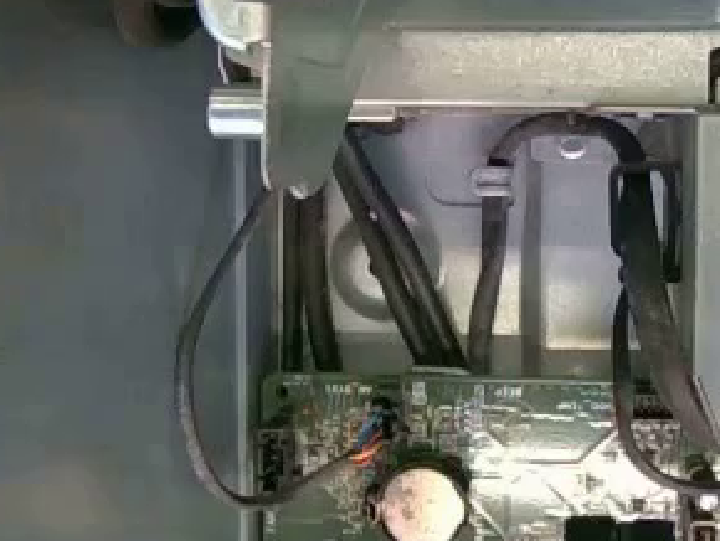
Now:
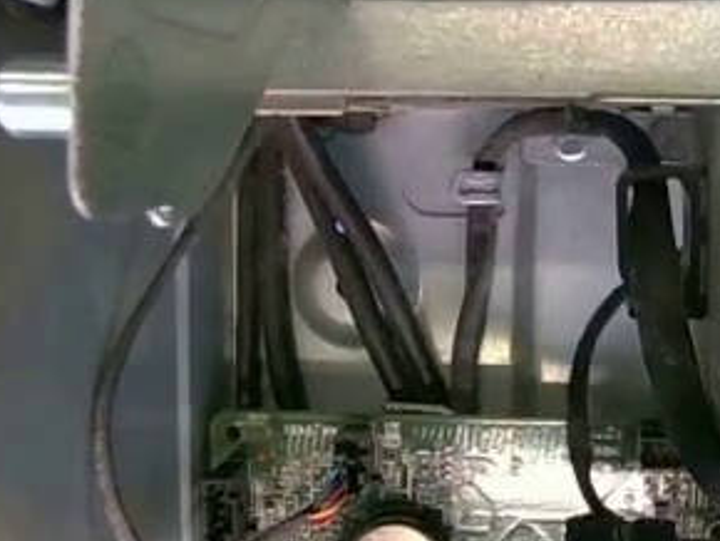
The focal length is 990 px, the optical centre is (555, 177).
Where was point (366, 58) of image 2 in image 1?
[413, 76]
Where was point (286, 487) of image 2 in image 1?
[327, 438]
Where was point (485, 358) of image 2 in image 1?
[497, 328]
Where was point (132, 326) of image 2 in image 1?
[207, 294]
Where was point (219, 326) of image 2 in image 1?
[268, 300]
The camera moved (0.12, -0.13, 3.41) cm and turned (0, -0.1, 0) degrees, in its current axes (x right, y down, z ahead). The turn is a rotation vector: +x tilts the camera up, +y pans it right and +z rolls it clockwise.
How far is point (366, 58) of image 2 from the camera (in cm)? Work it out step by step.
In image 1: (413, 76)
Lens distortion: small
With the camera's turn undone = (413, 76) rotated by (0, 0.1, 0) degrees = (415, 76)
Parallax in x = 415 - 366 = 49 px
Pixels from centre = 415 - 555 = -140 px
Depth = (focal length * move right - pixels from centre * move ahead) / parallax = (990 * 0.12 - (-140) * 3.41) / 49 = (118.8 - (-477.4)) / 49 = 596.2 / 49 = 12.2 cm
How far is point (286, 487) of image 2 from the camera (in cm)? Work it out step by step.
In image 1: (327, 438)
Lens distortion: small
With the camera's turn undone = (327, 438) rotated by (0, 0.1, 0) degrees = (329, 438)
Parallax in y = 438 - 487 = -49 px
Pixels from centre = 438 - 177 = 261 px
Depth = (focal length * move down - pixels from centre * move ahead) / parallax = (990 * (-0.13) - 261 * 3.41) / (-49) = (-128.7 - 890.01) / (-49) = -1018.71 / (-49) = 20.8 cm
